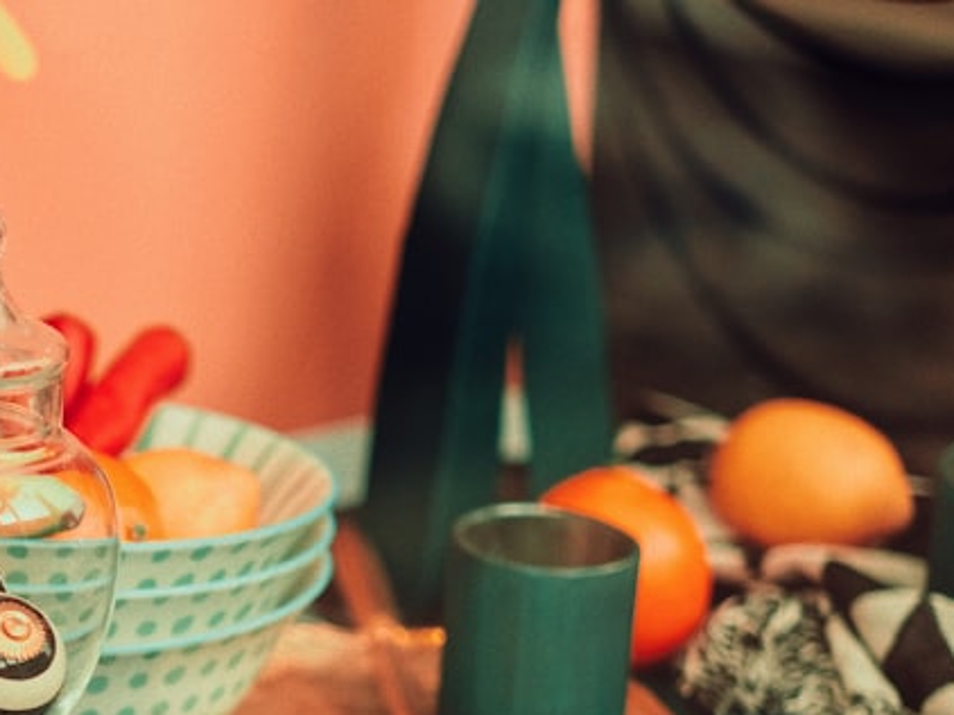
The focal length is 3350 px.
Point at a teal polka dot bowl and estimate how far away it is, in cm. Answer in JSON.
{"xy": [136, 560], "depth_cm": 93.6}
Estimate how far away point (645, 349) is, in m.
1.340
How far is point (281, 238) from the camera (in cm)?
122.8
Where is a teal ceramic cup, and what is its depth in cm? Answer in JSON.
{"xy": [536, 634], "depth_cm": 97.9}
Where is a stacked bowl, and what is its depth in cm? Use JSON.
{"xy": [154, 605], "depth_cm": 94.1}
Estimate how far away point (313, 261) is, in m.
1.244
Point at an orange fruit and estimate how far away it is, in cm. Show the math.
Location: (808, 476)
Edge pixels: (710, 460), (912, 494)
Size in pixels = √((912 - 710)² + (494 - 460)²) = 205 px
Real size ≈ 6.9 cm
Distance = focal length × real size / size in pixels = 3350 × 6.9 / 205 = 112.8 cm
